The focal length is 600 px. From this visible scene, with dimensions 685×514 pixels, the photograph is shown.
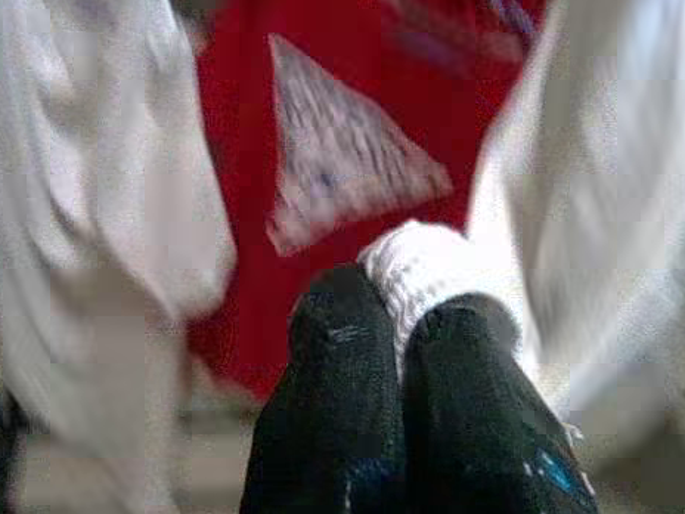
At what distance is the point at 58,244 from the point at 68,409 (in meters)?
0.297

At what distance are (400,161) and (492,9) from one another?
173mm

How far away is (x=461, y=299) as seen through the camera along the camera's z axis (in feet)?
0.267

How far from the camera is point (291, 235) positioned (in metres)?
0.725

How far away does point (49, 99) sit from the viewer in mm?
498

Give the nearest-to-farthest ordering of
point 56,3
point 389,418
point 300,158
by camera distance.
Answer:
point 389,418
point 56,3
point 300,158

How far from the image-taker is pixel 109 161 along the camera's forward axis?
48.8cm

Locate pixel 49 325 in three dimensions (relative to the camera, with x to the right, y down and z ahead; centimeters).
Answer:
(-32.7, 7.7, 66.7)

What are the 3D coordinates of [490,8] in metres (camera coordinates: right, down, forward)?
(0.140, -0.234, 0.561)

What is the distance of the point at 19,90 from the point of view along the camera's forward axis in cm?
49.7

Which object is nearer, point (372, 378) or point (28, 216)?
point (372, 378)

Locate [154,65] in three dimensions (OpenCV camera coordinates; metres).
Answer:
(-0.141, -0.143, 0.444)

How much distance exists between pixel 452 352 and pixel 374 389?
0.011m

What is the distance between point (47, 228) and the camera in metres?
0.563

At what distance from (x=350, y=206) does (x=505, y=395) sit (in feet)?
2.044

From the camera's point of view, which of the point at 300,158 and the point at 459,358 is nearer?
the point at 459,358

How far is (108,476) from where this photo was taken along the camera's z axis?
89.3 centimetres

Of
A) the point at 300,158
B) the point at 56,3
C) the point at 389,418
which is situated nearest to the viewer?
the point at 389,418

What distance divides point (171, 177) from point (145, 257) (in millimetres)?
80

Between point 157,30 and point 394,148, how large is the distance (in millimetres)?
282

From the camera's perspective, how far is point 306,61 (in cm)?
62.3

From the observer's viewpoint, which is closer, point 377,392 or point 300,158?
point 377,392

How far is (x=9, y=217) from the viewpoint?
57.0cm
